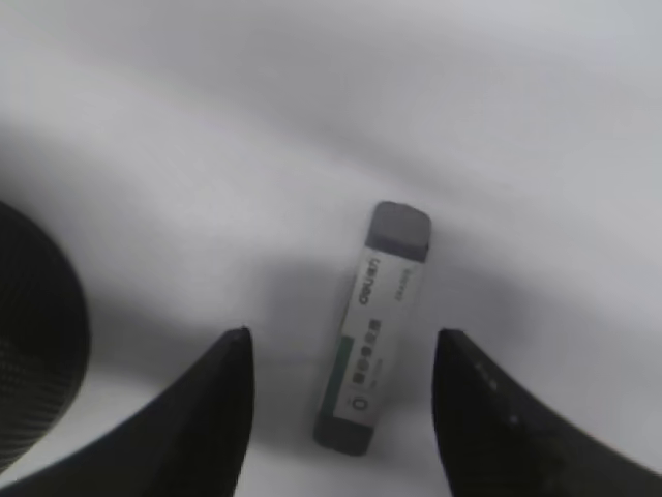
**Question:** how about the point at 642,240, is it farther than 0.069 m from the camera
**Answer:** yes

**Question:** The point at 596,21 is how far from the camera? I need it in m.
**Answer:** 0.136 m

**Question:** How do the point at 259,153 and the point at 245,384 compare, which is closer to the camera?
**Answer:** the point at 245,384

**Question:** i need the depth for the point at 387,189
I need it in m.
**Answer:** 0.142 m

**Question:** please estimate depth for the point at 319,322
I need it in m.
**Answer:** 0.145 m

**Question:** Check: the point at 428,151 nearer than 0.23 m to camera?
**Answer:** yes

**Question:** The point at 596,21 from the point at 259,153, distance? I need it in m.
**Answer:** 0.097 m

